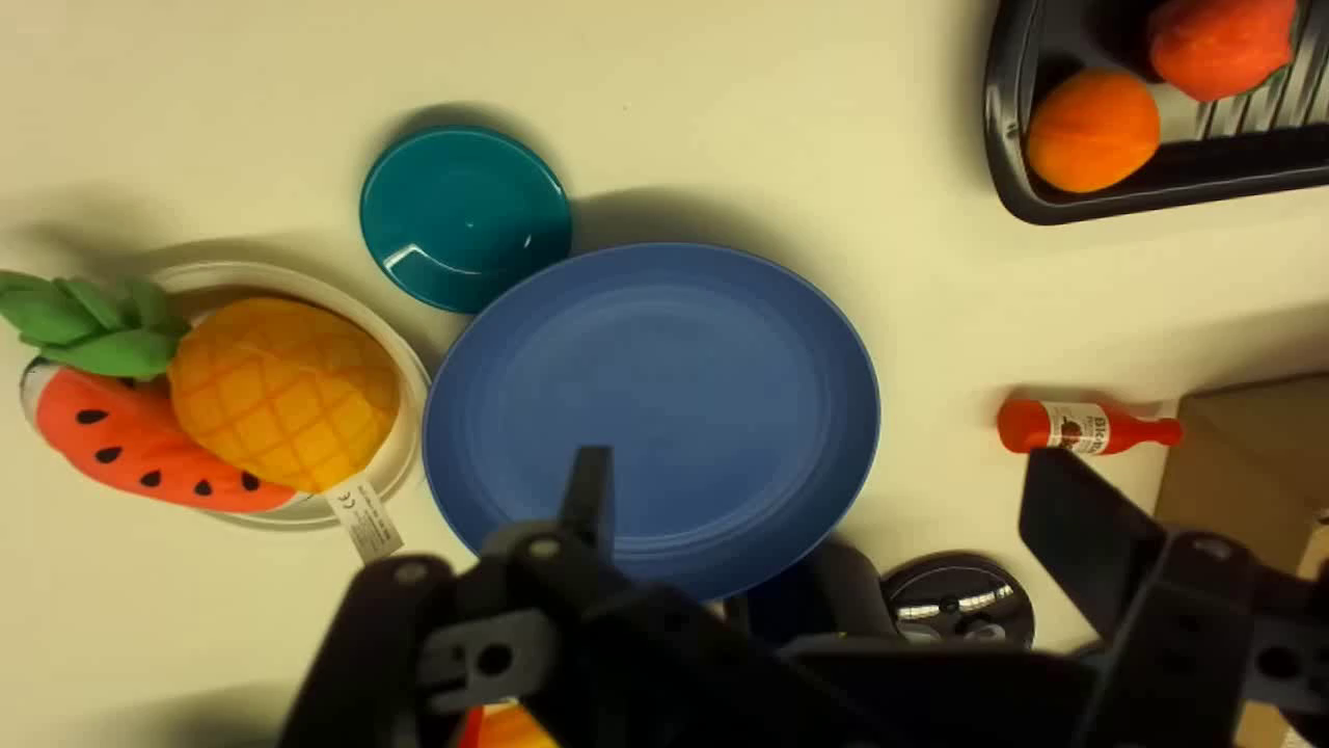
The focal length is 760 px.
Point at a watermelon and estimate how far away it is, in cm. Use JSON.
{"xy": [104, 419], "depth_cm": 35.0}
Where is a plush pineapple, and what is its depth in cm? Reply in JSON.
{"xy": [283, 375], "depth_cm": 33.1}
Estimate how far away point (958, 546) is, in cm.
53.8
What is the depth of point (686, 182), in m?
0.377
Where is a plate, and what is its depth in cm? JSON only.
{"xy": [667, 351], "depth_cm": 42.3}
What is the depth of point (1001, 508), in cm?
52.1
